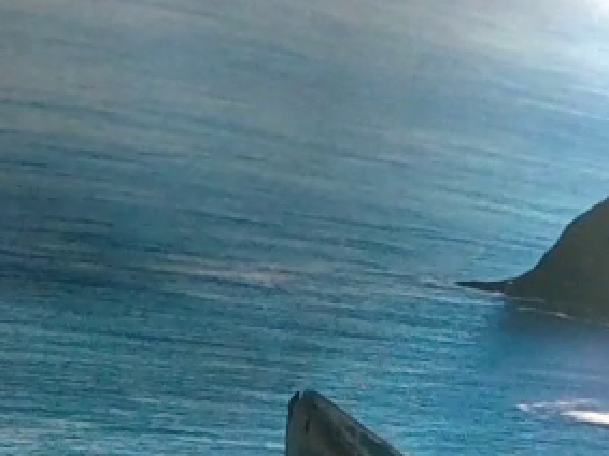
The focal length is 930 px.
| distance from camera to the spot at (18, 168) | 11.0 cm |
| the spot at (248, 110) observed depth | 11.3 cm |
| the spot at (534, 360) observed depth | 16.8 cm |
